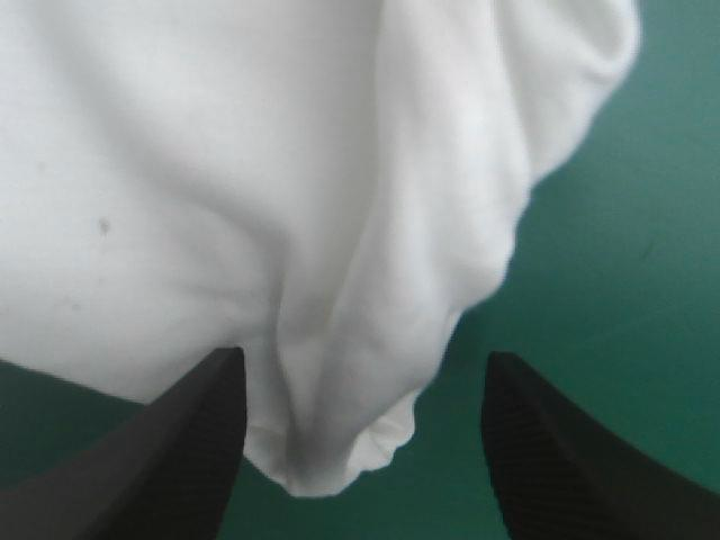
- Own-frame vertical gripper shift toward the cloth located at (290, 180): Up.
- lateral gap from the gripper to the cloth: Left by 1.5cm.
- fingers to the cloth forward along the approach axis: 0.6cm.
